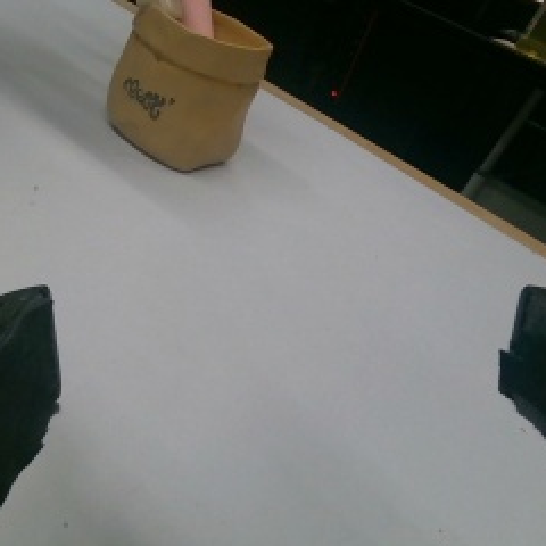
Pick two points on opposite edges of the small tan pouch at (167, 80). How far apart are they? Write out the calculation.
Physical size ≈ 7.6 cm
Opposite edges: (119, 63), (246, 108)
Size in pixels = √((246 - 119)² + (108 - 63)²) = 135 px
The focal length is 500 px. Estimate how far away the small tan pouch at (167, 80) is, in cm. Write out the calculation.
Distance from the camera = focal length × physical size / size in pixels = 500 × 7.6 / 135 = 28.1 cm
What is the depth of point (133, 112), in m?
0.282
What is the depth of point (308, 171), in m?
0.357
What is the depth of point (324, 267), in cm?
26.2
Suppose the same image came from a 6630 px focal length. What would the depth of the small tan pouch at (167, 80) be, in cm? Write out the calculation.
Distance from the camera = focal length × physical size / size in pixels = 6630 × 7.6 / 135 = 373.2 cm
